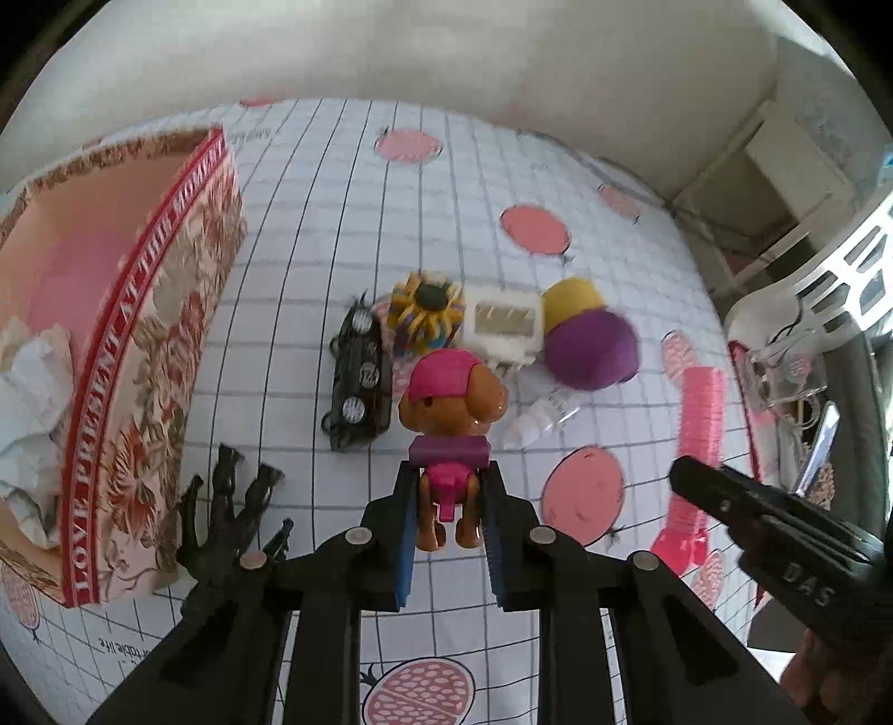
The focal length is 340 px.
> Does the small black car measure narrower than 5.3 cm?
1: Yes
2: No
1
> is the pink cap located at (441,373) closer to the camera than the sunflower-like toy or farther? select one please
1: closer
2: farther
1
